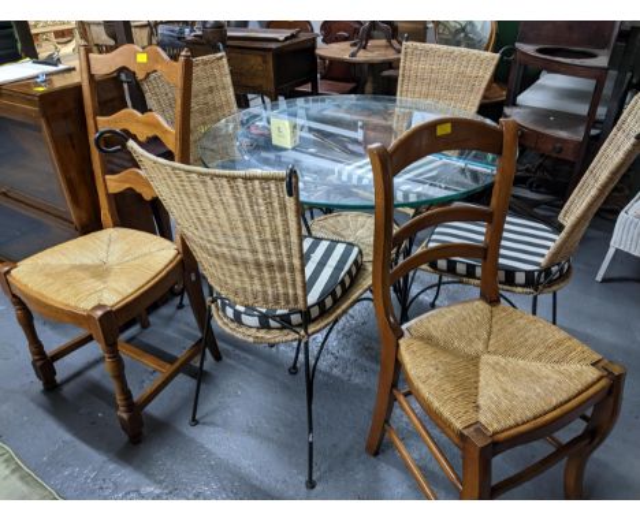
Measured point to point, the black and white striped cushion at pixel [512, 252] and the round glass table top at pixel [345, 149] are 63 centimeters apart.
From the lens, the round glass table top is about 231 centimeters away.
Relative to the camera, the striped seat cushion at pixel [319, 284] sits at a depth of 192 centimeters.
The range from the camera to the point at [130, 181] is 215 centimeters.
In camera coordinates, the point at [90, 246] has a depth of 217 centimeters.
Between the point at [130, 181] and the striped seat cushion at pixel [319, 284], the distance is 69 centimeters.
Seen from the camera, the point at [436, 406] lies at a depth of 162 centimeters.
